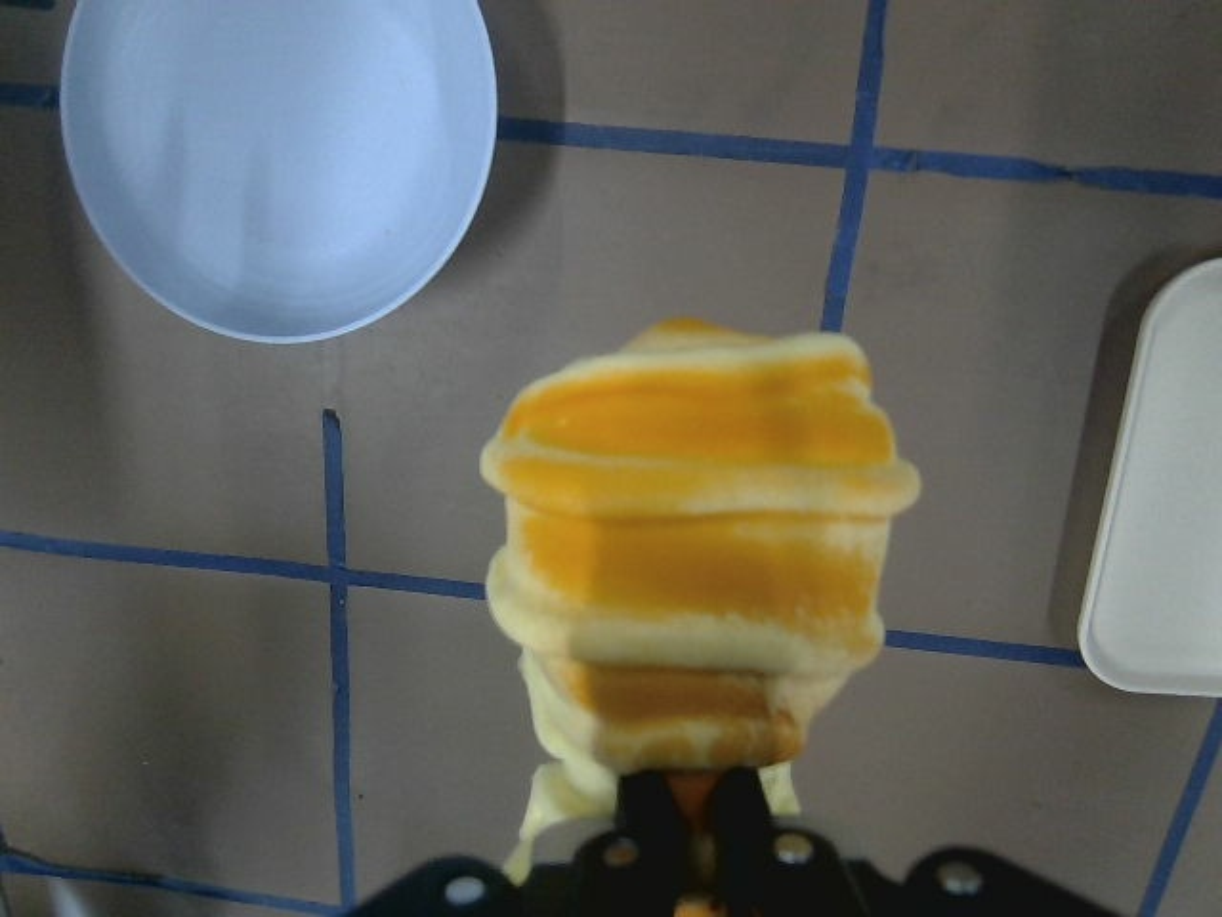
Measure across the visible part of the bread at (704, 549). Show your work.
Real size ≈ 8.4 cm
Opposite edges: (679, 319), (728, 765)
Size in the image = √((728 − 679)² + (765 − 319)²) = 449 px
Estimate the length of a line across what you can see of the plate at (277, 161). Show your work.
Real size ≈ 19.2 cm
Opposite edges: (69, 171), (487, 171)
Size in the image = 487 − 69 = 418 px
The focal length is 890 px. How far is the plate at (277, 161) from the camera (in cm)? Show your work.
Depth = focal length × real size ÷ size in the image = 890 × 19.2 ÷ 418 = 40.9 cm
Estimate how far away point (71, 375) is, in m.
0.468
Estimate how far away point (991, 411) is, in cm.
42.9
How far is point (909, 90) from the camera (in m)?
0.386
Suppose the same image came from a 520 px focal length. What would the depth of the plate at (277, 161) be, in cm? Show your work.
Depth = focal length × real size ÷ size in the image = 520 × 19.2 ÷ 418 = 23.9 cm
